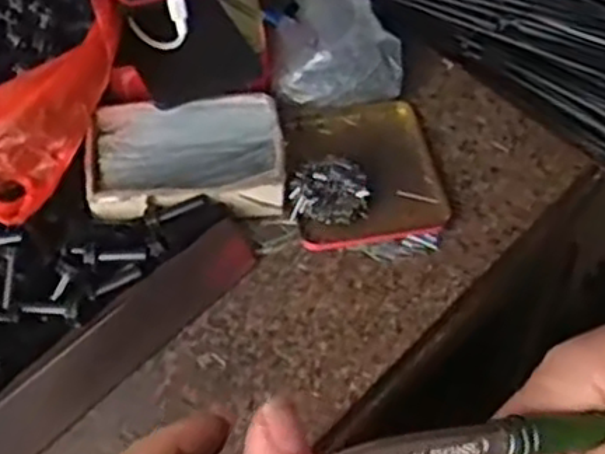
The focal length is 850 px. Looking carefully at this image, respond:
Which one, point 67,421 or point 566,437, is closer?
point 566,437

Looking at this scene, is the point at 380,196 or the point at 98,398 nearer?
the point at 98,398

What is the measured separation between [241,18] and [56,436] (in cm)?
32.4

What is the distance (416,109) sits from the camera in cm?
63.0

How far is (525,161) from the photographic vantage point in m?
0.60

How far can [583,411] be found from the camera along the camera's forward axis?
280 millimetres

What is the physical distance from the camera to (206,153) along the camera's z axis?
58.0 cm

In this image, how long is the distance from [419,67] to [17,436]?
1.290ft

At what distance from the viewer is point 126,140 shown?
58.3cm

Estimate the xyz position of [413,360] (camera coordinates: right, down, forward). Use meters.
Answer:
(0.068, 0.081, 0.517)

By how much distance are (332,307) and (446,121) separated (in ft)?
0.60

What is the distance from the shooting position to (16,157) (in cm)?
51.8

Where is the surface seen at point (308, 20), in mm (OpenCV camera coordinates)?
(5, -153, 629)

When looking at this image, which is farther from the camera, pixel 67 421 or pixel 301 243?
pixel 301 243

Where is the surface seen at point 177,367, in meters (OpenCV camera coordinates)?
(-0.075, 0.084, 0.508)

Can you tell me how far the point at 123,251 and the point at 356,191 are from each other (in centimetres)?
15.7

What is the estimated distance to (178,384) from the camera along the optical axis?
0.50 m

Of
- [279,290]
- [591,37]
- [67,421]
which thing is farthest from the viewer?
[591,37]

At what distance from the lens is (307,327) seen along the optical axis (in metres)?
0.52

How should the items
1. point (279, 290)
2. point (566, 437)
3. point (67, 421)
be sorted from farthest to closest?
point (279, 290) > point (67, 421) > point (566, 437)

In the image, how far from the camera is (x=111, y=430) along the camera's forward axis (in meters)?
0.48

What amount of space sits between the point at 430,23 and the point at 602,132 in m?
0.15
